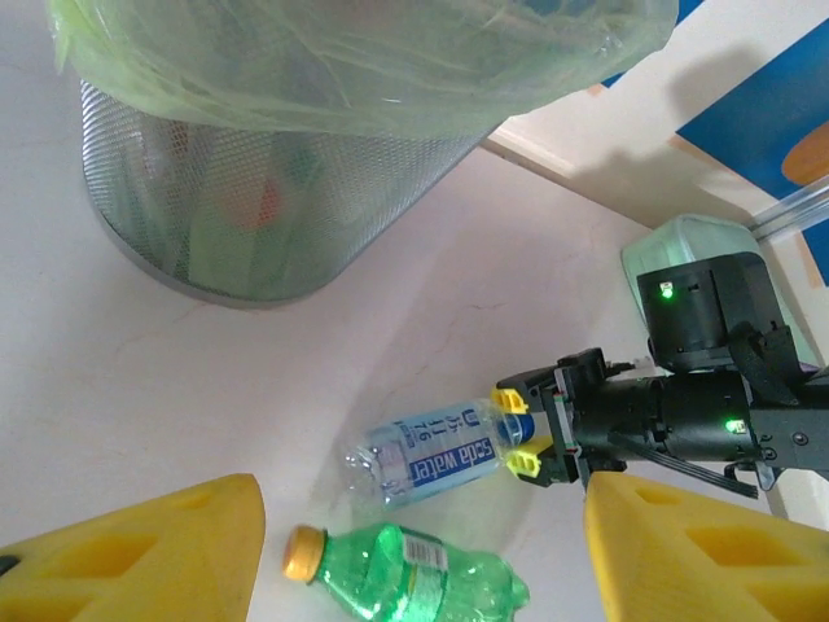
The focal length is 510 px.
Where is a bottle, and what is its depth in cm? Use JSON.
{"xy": [386, 573], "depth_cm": 30.3}
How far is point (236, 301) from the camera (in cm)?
35.5
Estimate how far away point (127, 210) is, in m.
0.290
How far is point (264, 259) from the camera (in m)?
0.304
